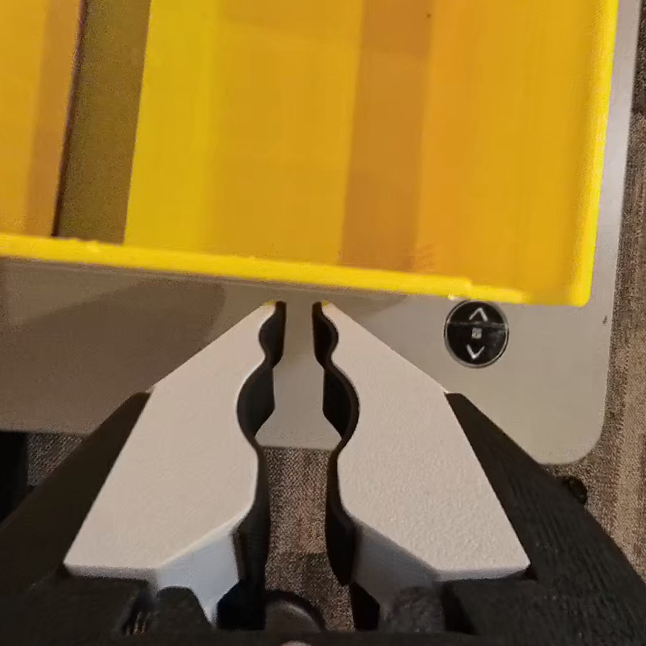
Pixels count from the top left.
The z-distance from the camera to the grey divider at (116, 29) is 168 mm.
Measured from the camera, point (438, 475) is 78 mm away.
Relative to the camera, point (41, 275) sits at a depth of 203 mm.
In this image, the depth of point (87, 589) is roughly 59 mm.
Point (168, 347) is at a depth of 212 mm.
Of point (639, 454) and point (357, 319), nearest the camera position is point (357, 319).
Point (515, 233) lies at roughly 173 mm from the camera.
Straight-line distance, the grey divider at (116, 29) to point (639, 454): 1268 mm.
